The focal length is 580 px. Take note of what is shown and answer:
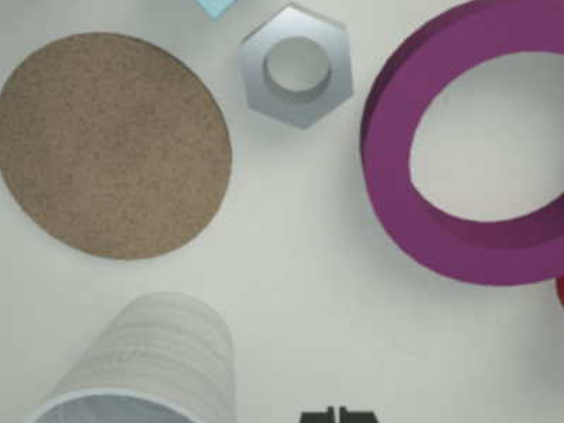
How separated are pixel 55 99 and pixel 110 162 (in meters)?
0.033

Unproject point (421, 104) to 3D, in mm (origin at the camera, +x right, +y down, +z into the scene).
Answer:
(49, -38, 202)

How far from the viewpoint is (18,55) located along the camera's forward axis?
0.226m

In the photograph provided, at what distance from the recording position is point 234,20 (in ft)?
0.707

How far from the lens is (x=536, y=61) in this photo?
0.711 feet

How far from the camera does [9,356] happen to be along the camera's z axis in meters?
0.294

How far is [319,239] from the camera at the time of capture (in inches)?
10.05

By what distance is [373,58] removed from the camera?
0.719 feet

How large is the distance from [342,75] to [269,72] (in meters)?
0.034

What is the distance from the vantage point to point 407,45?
20.7cm

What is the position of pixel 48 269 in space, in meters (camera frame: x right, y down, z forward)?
(-0.109, 0.027, 0.270)

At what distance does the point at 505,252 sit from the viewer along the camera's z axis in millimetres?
226
